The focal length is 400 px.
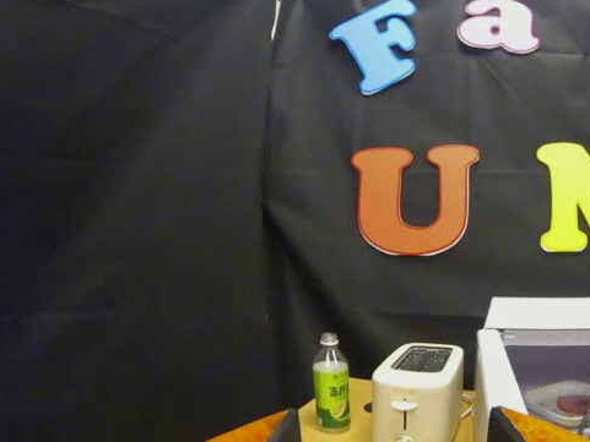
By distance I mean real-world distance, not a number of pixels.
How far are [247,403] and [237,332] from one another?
0.769 feet

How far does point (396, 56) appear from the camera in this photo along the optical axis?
100.6cm

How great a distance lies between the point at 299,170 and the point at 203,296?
1.487 feet

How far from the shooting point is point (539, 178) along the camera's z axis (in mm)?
803

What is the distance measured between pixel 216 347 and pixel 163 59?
81.7 centimetres

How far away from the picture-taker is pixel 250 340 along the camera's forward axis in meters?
1.007

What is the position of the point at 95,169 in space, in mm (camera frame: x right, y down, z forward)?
(-449, -129, 781)

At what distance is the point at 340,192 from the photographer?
1.025 m

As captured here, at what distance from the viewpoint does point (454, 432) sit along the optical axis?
1.704 ft

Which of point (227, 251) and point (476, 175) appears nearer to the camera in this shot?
point (476, 175)

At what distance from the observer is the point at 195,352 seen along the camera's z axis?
0.905 metres

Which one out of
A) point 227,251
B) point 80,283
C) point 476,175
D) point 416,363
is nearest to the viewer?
point 416,363

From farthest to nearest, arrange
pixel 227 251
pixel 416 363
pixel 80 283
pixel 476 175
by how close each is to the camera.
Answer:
pixel 227 251
pixel 476 175
pixel 80 283
pixel 416 363

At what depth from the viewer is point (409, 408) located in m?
0.483

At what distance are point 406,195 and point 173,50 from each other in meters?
0.742

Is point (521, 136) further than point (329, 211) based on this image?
No

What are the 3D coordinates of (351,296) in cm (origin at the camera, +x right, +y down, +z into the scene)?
(14.2, 22.4, 99.1)

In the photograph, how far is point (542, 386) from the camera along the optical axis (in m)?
0.475

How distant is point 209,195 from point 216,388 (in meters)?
0.553

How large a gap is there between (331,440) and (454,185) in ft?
2.323

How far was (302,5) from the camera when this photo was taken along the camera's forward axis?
1.162 m

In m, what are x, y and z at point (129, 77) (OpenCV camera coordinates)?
(-0.415, -0.376, 0.820)

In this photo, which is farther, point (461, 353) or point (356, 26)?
point (356, 26)
